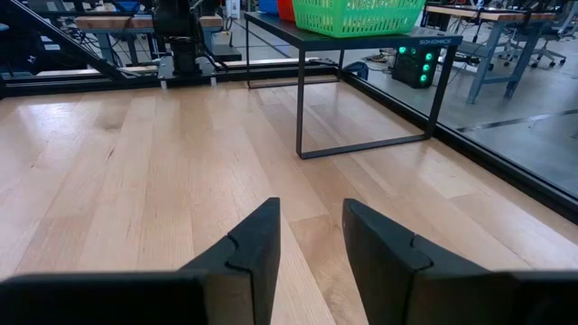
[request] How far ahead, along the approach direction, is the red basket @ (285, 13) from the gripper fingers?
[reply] 42.3 centimeters.
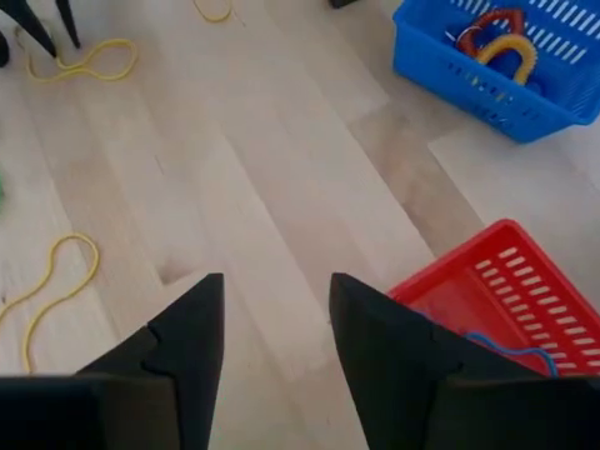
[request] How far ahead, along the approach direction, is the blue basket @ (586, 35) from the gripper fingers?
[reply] 25.5 centimeters.
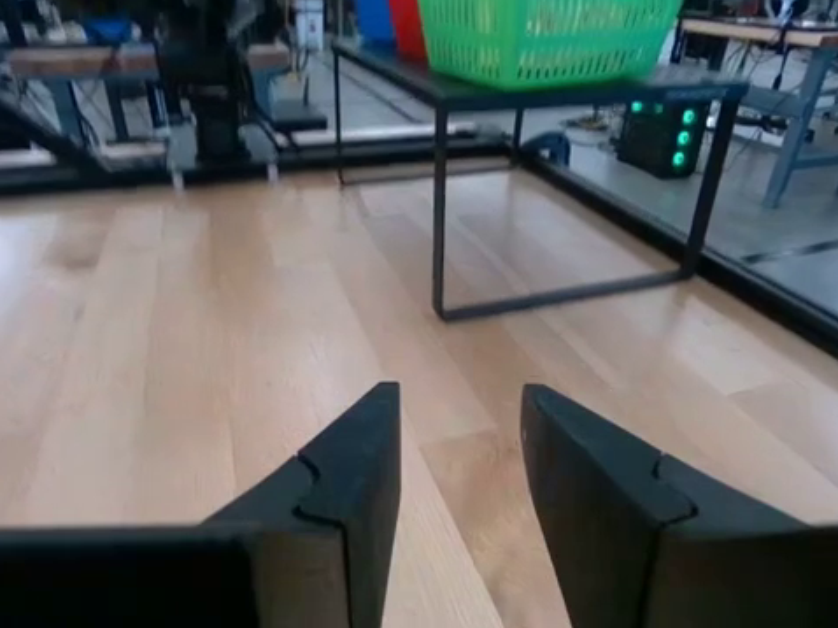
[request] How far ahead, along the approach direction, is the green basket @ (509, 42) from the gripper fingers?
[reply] 26.4 centimeters.
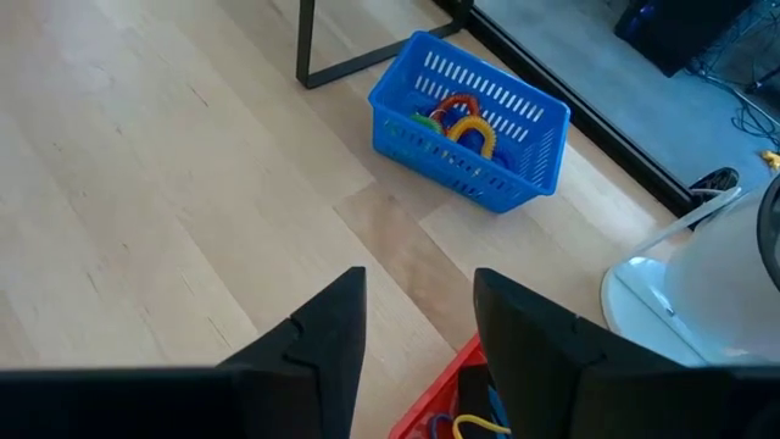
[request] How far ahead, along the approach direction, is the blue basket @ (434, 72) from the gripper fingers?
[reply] 29.3 centimeters.
